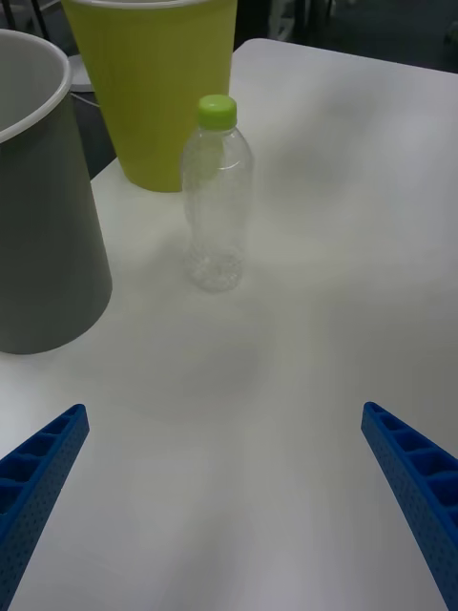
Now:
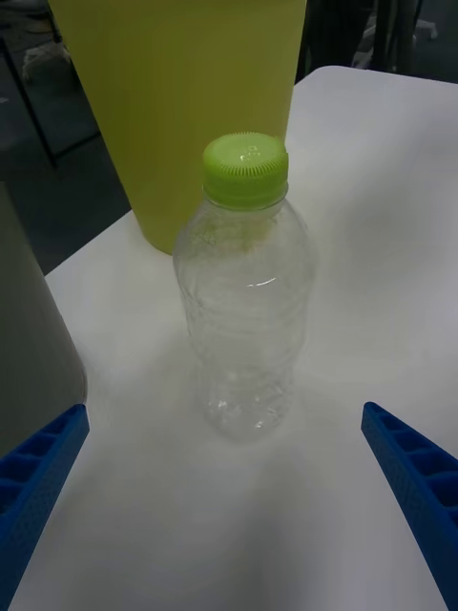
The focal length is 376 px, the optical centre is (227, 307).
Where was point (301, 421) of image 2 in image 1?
[252, 278]
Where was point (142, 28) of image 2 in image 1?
[137, 29]
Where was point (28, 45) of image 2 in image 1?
out of view
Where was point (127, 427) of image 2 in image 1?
[143, 291]
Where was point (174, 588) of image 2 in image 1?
[188, 360]
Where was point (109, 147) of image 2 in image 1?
[104, 108]
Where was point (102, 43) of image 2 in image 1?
[109, 37]
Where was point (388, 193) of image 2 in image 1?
[303, 140]
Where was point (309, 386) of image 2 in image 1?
[255, 260]
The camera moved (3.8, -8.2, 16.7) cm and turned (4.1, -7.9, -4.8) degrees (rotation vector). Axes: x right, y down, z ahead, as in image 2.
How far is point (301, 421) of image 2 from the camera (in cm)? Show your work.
Same point in image 1: (252, 278)
Lens distortion: small
Without the rotation = (252, 278) rotated by (-4.1, 7.9, 4.8) degrees = (306, 309)
Parallax in y = 309 - 421 = -112 px
Pixels from centre = 309 - 307 = 2 px
Depth = (focal length * move down - pixels from centre * move ahead) / parallax = (376 * (-8.2) - 2 * 16.7) / (-112) = (-3083.2 - 33.4) / (-112) = -3116.6 / (-112) = 27.8 cm
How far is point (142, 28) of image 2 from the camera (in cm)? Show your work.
Same point in image 1: (137, 29)
Lens distortion: small
Without the rotation = (137, 29) rotated by (-4.1, 7.9, 4.8) degrees = (214, 69)
Parallax in x = 214 - 142 = 72 px
Pixels from centre = 214 - 227 = -13 px
Depth = (focal length * move right - pixels from centre * move ahead) / parallax = (376 * 3.8 - (-13) * 16.7) / 72 = (1428.8 - (-217.1)) / 72 = 1645.9 / 72 = 22.9 cm
